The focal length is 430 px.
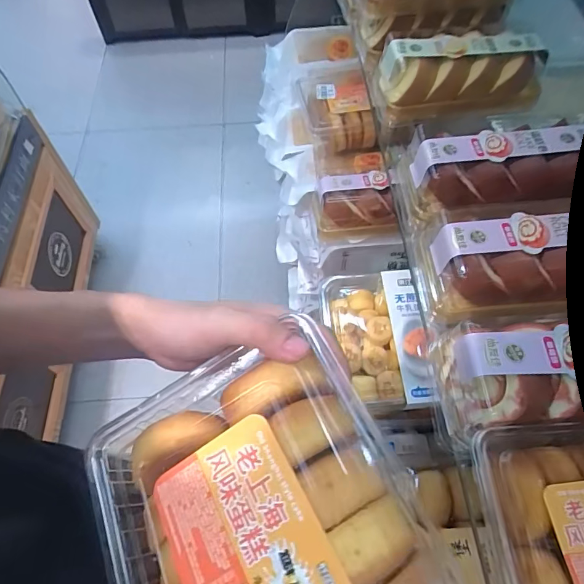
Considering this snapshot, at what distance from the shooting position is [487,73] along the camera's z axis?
563 millimetres

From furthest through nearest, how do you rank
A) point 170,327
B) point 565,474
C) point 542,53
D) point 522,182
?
point 542,53, point 522,182, point 565,474, point 170,327

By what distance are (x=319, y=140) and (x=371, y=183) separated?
14.9cm

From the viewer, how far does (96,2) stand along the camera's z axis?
6.382 ft

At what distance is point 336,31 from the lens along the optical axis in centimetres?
91.5

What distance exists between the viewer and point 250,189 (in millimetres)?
1656

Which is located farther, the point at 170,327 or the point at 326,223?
the point at 326,223

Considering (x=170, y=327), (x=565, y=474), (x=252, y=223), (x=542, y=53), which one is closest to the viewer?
(x=170, y=327)

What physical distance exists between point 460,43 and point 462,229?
307 millimetres

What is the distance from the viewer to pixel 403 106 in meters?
0.570

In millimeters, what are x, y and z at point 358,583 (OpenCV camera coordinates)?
(28, 122, 182)

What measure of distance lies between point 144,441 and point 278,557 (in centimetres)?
9.8

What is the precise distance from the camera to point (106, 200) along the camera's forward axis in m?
1.656

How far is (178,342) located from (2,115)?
44.25 inches

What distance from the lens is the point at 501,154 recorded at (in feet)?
1.498

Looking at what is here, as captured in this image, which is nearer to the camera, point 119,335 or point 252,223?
point 119,335

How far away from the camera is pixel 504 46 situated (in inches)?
21.98

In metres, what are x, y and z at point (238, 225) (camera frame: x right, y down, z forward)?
(-0.207, -0.255, 1.664)

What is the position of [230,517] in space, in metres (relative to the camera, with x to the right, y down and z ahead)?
(-0.029, 0.107, 0.205)

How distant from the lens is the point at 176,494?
0.218 m

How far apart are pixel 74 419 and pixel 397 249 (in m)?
0.478

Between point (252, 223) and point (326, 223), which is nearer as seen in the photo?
point (326, 223)

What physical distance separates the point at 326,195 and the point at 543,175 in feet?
0.867
